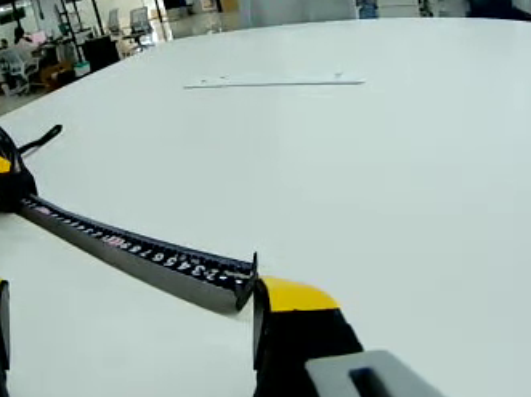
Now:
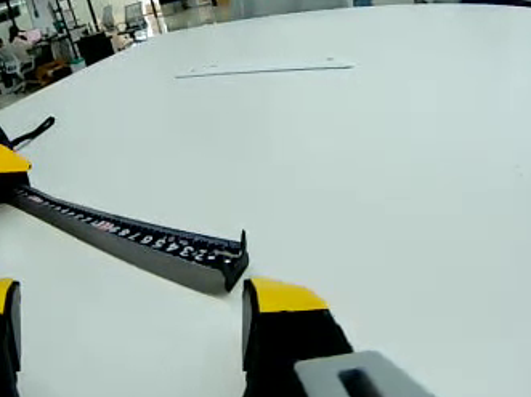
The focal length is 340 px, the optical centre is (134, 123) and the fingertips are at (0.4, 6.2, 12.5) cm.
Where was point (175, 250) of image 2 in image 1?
[187, 269]
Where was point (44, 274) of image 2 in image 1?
[53, 287]
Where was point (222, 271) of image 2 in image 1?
[233, 291]
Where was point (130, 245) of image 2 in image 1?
[141, 262]
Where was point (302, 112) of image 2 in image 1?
[311, 128]
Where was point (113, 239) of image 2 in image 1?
[123, 255]
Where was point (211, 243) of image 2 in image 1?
[223, 263]
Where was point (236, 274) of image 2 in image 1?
[247, 294]
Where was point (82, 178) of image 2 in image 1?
[91, 190]
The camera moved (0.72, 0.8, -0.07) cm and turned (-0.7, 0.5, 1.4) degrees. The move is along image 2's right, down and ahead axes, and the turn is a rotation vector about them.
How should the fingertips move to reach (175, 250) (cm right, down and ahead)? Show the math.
Match in image 1: (187, 269)
Lens distortion: too large to triangulate
Estimated depth ≈ 17.9 cm
Right of the camera ≈ 2.3 cm
Down from the camera ≈ 7.1 cm
From the fingertips = (right, down, depth) − fingertips = (2.3, 7.1, 17.9) − (0.4, 6.2, 12.5) = (1.9, 0.9, 5.4) cm
If I closed now, would that point be between the fingertips? no
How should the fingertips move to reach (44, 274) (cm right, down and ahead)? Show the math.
Match in image 1: (53, 287)
Lens distortion: too large to triangulate
Estimated depth ≈ 20.4 cm
Right of the camera ≈ -6.0 cm
Down from the camera ≈ 10.1 cm
From the fingertips = (right, down, depth) − fingertips = (-6.0, 10.1, 20.4) − (0.4, 6.2, 12.5) = (-6.4, 3.9, 7.9) cm
If I closed now, would that point be between the fingertips? no
